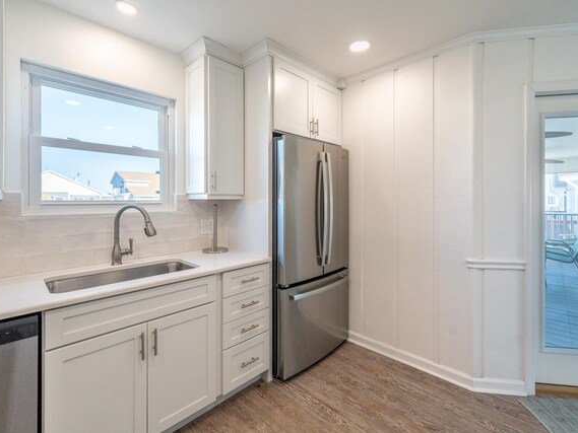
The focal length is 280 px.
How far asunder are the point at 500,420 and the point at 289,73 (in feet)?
9.32

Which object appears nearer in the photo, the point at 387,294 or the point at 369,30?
the point at 369,30

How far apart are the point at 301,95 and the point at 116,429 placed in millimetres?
2519

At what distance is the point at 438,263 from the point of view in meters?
2.21

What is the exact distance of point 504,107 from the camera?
6.50 feet

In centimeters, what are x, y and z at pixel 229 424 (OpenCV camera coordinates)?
(-37, 129, 175)

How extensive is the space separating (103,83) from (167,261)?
135cm

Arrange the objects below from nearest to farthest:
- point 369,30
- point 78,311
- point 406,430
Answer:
1. point 78,311
2. point 406,430
3. point 369,30

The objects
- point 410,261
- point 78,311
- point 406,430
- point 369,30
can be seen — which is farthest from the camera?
point 410,261

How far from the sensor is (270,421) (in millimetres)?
1764

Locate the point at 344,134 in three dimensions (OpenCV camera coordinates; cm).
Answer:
(56, -83, 281)

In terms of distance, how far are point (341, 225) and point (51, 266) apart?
218 centimetres

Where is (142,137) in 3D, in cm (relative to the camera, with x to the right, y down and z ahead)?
(-117, -63, 228)

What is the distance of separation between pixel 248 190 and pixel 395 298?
5.23ft

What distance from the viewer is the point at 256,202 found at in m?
2.30

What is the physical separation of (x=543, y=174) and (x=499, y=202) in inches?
15.4

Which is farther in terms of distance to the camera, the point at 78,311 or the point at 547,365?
the point at 547,365

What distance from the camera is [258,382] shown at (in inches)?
85.3

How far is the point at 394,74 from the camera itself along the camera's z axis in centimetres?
245

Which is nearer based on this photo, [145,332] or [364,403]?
[145,332]

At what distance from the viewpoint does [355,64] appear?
2.49 meters

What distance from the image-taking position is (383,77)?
252 centimetres

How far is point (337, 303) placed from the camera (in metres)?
2.60
